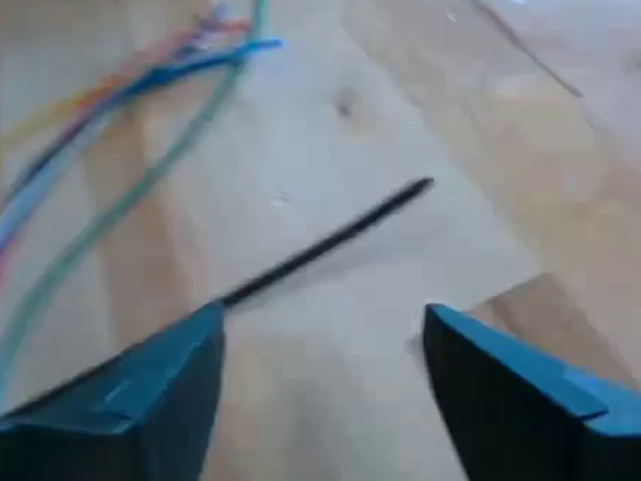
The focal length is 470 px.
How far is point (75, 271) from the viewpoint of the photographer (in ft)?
0.57

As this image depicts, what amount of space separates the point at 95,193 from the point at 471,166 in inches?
5.78

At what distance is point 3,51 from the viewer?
0.872 feet

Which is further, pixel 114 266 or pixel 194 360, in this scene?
pixel 114 266

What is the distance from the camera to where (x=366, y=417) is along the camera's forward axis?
0.12 metres

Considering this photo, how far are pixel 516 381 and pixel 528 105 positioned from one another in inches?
4.52

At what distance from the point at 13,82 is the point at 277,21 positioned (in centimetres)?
15.4

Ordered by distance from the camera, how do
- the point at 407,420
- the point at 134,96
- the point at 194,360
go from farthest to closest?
the point at 134,96, the point at 407,420, the point at 194,360

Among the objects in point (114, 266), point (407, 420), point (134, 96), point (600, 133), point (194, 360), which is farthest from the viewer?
point (134, 96)

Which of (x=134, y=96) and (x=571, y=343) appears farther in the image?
(x=134, y=96)

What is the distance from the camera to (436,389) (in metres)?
0.10

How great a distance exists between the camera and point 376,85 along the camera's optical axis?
0.593 ft

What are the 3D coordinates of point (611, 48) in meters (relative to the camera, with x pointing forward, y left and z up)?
(0.162, -0.095, 0.063)

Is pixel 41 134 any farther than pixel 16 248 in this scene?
Yes

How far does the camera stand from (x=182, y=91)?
20.8 cm

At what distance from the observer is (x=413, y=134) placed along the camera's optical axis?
16.5 cm

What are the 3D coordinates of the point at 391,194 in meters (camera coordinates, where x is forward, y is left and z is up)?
(0.156, -0.023, 0.015)

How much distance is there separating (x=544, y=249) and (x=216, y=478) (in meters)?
0.11

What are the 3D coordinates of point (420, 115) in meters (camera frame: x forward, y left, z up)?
(0.169, -0.034, 0.043)

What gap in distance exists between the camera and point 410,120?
0.17 meters

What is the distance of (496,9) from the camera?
0.602 feet

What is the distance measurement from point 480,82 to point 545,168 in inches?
1.64

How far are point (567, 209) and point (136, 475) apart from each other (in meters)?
0.13
